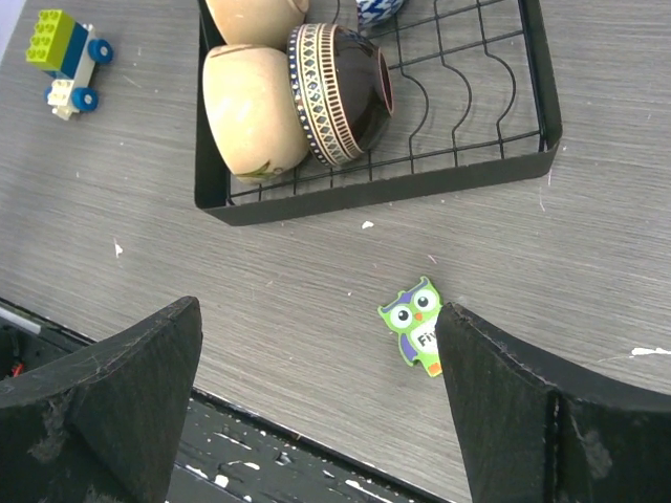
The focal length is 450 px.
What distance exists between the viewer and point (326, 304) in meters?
0.403

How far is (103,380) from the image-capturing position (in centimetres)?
8.3

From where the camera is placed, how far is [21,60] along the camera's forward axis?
612 millimetres

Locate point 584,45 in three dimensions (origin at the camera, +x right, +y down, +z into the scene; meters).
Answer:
(0.206, -0.170, 0.378)

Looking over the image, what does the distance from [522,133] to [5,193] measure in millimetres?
609

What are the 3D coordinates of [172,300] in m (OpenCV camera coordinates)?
(-0.165, 0.050, 0.455)

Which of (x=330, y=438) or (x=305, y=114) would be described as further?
(x=330, y=438)

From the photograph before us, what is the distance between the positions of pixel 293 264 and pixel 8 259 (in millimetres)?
382

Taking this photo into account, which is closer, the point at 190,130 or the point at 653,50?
the point at 653,50

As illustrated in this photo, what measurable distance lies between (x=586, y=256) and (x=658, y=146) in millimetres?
99

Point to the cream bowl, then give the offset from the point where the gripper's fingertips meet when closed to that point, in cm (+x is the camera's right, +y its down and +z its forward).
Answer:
(250,110), offset (-5.7, -12.4, 18.5)

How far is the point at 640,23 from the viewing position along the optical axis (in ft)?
1.204

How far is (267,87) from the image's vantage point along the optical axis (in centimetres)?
33.6

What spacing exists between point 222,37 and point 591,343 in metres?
0.386

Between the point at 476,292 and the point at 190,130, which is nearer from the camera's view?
the point at 476,292

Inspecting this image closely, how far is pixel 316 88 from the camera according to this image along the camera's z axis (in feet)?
1.041

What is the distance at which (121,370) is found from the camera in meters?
0.090

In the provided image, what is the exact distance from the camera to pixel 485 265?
14.44 inches
